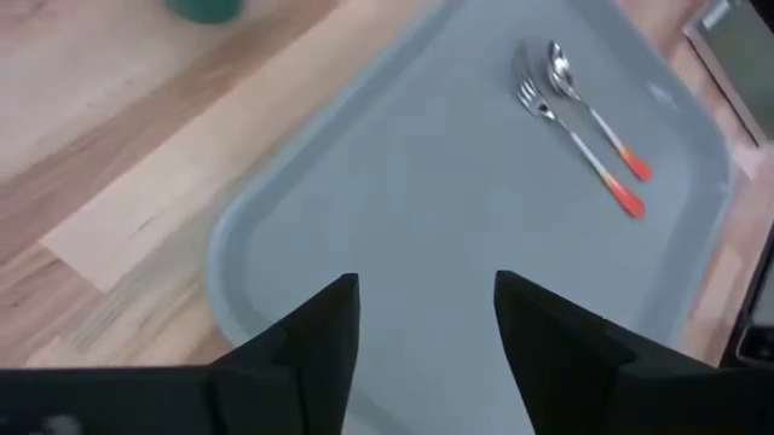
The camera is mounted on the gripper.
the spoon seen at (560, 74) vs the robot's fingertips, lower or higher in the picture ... Higher.
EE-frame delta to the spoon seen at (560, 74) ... Right 14.7 cm, up 6.1 cm and forward 29.3 cm.
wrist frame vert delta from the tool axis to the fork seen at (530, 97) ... Up 4.1 cm.
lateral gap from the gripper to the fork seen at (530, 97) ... Right 11.6 cm.
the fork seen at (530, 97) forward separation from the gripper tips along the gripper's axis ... 27.7 cm.
